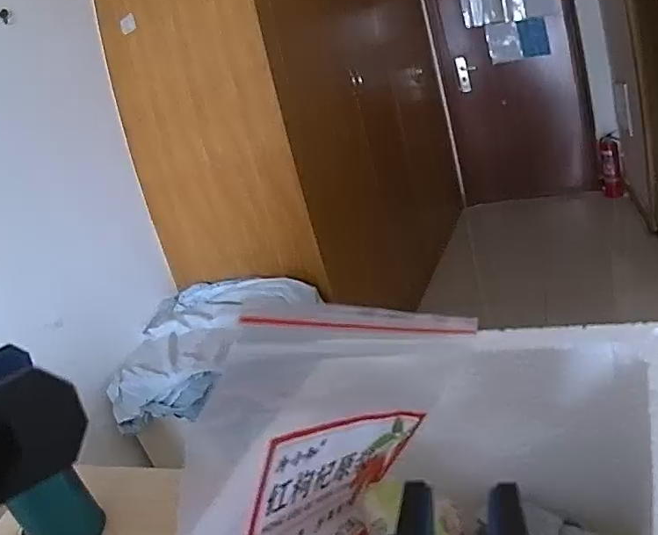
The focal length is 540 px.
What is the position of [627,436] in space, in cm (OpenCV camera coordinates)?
(13.0, 7.3, 20.2)

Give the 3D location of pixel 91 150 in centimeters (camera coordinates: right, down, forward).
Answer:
(-77.0, -39.0, 158.4)

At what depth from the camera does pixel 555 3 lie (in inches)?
125.11

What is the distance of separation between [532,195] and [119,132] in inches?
117.04

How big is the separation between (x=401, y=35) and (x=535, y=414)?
2993 millimetres

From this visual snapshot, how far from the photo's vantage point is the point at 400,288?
7.590ft

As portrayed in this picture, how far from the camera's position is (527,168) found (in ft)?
12.01

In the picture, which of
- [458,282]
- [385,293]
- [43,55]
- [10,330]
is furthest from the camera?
[458,282]

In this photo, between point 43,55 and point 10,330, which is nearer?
point 10,330

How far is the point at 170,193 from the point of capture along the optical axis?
1749mm

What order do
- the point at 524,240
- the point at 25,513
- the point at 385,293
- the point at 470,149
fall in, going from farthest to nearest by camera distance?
1. the point at 470,149
2. the point at 524,240
3. the point at 385,293
4. the point at 25,513

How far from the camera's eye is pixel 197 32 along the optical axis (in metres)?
1.51

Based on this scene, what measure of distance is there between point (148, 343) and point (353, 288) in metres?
0.71

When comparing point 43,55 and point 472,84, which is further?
point 472,84

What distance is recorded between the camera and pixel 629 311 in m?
1.89

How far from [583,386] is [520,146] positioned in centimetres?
374.0

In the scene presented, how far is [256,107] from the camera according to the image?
1536mm

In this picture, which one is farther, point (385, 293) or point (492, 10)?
point (492, 10)

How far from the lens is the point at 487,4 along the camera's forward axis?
335.2cm

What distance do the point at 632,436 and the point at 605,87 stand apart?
3756 millimetres

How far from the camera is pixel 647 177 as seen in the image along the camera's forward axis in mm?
2504

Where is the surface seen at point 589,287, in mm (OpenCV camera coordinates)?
(1147, 67, 2193)

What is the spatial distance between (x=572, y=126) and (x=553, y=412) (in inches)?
147.05
